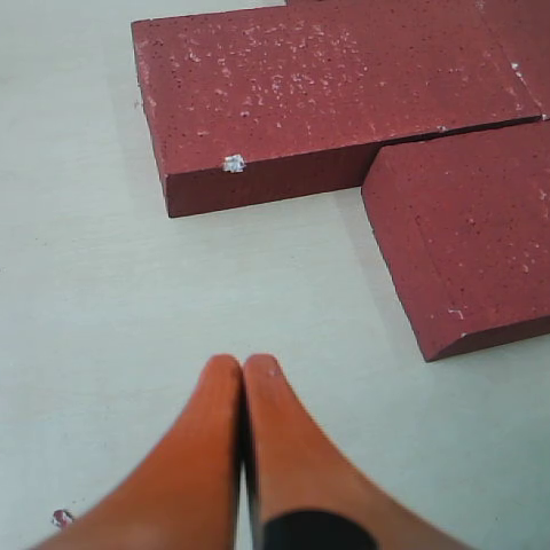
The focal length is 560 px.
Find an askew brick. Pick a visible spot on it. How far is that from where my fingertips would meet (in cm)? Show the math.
Where the fingertips would meet: pixel (243, 399), depth ≈ 12.0 cm
Askew brick: pixel (487, 218), depth ≈ 31.8 cm
Ahead = object depth - fingertip depth = 31.8 - 12.0 = 19.8 cm
Right of the fingertips ≈ 13.9 cm
Down from the fingertips ≈ -4.9 cm
Distance = sqrt(ahead^2 + right^2 + down^2) = sqrt(19.8^2 + 13.9^2 + (-4.9)^2) = 24.7 cm
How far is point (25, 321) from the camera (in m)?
0.318
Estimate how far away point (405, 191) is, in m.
0.321
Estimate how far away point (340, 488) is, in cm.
7.0
